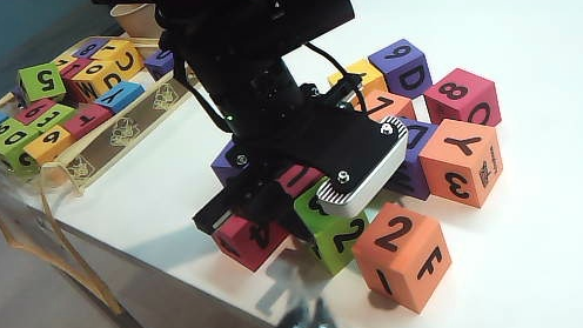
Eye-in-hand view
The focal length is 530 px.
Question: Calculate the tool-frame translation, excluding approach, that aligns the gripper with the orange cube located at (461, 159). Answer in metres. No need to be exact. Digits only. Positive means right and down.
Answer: (0.09, 0.19)

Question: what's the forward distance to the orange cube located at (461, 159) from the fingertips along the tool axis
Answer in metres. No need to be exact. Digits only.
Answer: 0.29

